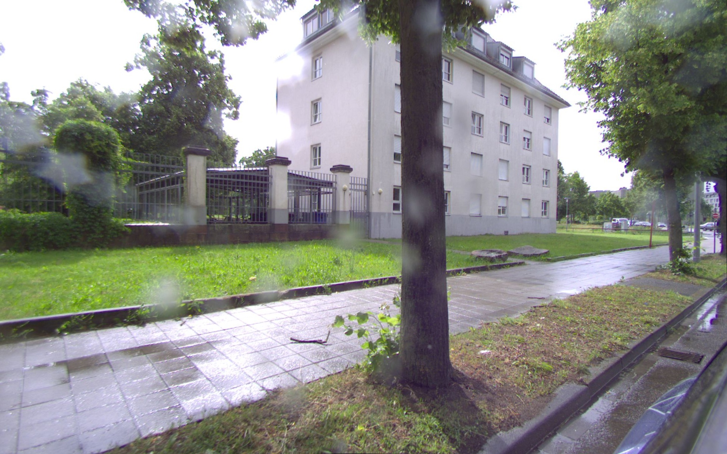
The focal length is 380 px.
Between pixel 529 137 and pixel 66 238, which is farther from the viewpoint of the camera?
pixel 529 137

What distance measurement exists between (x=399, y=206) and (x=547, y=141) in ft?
64.7

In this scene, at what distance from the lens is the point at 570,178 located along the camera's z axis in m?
66.4

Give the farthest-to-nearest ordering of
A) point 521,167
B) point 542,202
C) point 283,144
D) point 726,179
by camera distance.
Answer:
point 542,202
point 521,167
point 283,144
point 726,179

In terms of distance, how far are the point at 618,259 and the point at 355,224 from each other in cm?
1149

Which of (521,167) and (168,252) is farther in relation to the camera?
(521,167)

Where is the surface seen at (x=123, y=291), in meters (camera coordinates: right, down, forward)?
(-3.78, 1.06, 6.04)

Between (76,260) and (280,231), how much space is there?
302 inches

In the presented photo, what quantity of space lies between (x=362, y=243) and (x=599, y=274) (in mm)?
8573

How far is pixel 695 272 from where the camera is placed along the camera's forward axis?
1018 centimetres

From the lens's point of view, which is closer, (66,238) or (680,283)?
(680,283)

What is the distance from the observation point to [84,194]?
11.5m

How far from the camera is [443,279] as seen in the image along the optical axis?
27.6 ft

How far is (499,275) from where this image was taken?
9041mm

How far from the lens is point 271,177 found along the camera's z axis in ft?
52.8

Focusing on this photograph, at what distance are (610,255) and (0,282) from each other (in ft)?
58.7

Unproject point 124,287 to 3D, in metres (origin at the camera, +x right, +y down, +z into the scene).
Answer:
(-3.89, 1.04, 6.24)

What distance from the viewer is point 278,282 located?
6.99 meters

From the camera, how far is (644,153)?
32.8ft

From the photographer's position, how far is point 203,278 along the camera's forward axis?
7.29m

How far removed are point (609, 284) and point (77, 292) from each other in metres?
9.89

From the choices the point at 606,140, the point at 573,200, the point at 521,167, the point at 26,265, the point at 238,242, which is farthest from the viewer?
the point at 573,200

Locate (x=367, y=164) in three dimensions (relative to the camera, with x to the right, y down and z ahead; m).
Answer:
(0.47, -2.98, 19.78)
